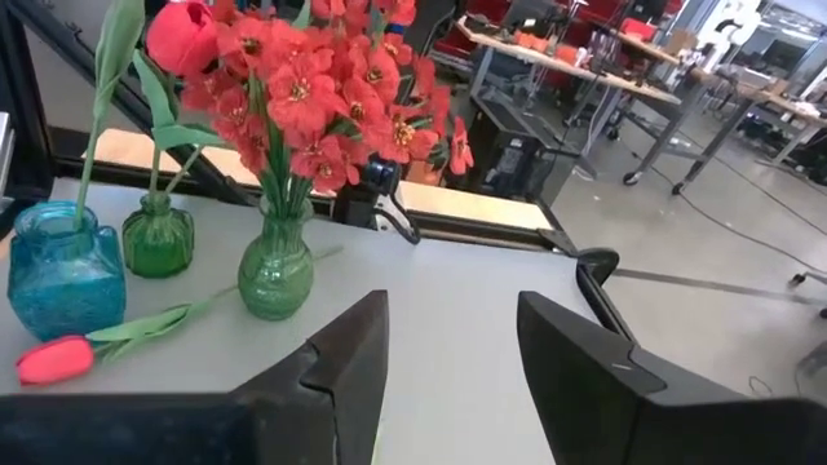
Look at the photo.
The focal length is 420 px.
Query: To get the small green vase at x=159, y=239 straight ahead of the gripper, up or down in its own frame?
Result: Down.
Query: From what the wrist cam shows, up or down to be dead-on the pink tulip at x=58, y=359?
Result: Down.
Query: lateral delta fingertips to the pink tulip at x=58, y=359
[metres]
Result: 0.284 m to the left.
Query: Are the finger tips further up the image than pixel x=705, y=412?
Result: Yes.
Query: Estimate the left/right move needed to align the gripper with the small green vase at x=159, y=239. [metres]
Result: 0.269 m to the left.
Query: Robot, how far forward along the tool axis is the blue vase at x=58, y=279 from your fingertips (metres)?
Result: 0.174 m.
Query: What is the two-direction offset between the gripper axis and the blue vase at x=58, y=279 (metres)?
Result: 0.271 m to the left, 0.081 m down.
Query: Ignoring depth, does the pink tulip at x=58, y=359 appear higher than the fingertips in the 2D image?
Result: No.
